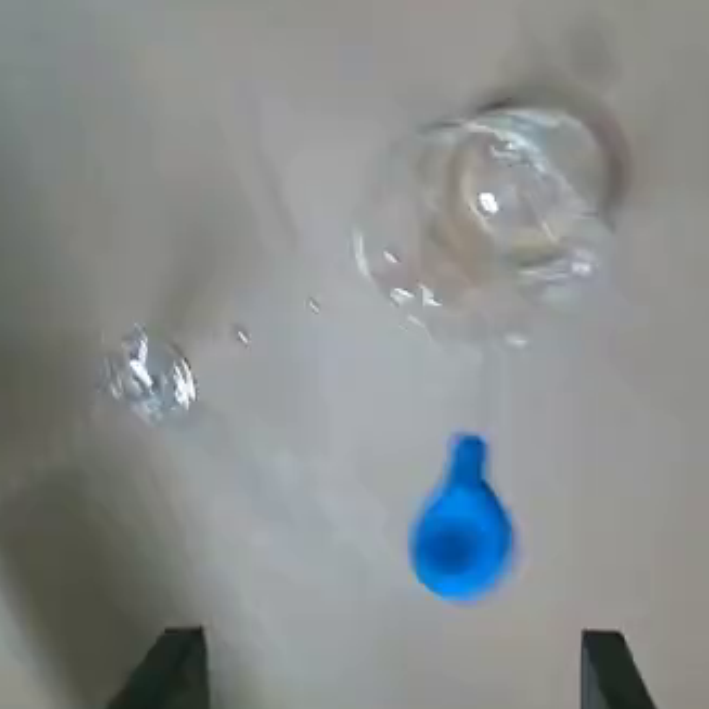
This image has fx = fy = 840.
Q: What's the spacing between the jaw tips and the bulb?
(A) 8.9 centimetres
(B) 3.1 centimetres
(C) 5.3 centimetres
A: A
